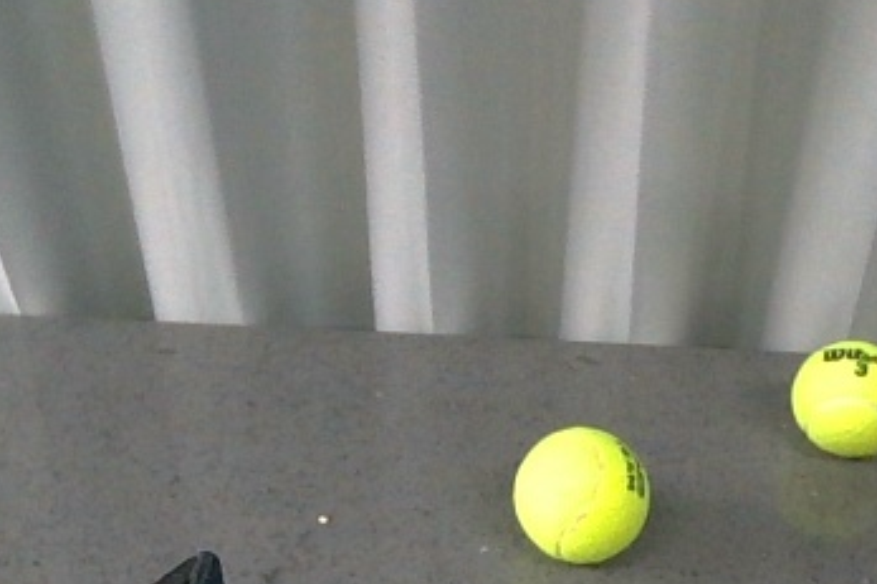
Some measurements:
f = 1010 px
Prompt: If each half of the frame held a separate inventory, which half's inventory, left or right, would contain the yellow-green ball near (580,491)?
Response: right

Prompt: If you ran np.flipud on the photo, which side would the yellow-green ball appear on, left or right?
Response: right

